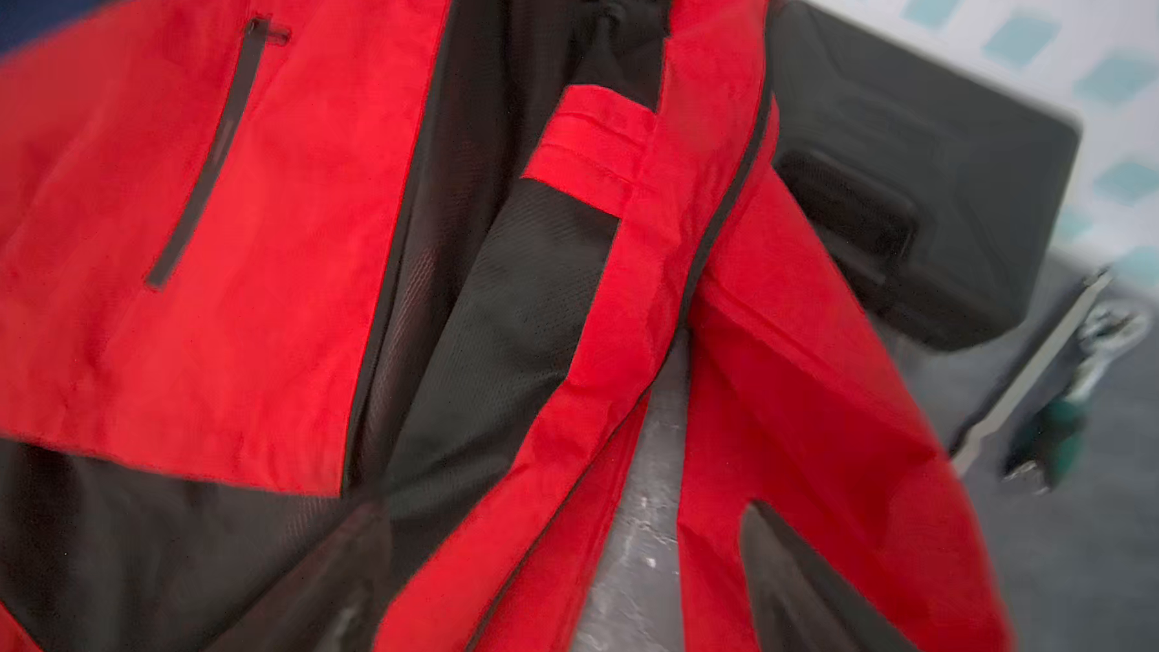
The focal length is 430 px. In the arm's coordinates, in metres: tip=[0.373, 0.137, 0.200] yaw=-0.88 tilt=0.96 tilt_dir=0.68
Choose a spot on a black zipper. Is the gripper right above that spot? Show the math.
Black zipper: at (259, 33)
Going straight down, the gripper lands at: (562, 539)
Error right in the picture ≈ -0.211 m
Error up in the picture ≈ 0.282 m
Picture right, in the arm's axes = (cos(yaw), sin(yaw)) = (cos(-0.88), sin(-0.88)) = (0.637, -0.771)
Picture up, in the arm's axes = (-sin(yaw), cos(yaw)) = (0.771, 0.637)
Move = error right × picture right + error up × picture up = -0.211 × (0.637, -0.771) + 0.282 × (0.771, 0.637) = (0.083, 0.342) m
Goal = tip + move = (0.373, 0.137) + (0.083, 0.342) = (0.456, 0.479) m
Distance to move = √(0.083² + 0.342²) = 0.352 m
Lined up (within 0.02 m)? 0.352 ≥ 0.02, so no
